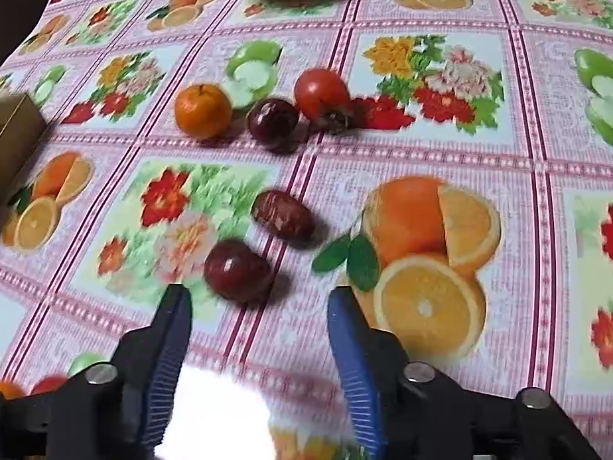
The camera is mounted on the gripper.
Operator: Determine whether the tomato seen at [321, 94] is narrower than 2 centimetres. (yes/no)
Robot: no
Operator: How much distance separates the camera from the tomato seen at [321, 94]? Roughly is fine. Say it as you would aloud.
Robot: twenty-one centimetres
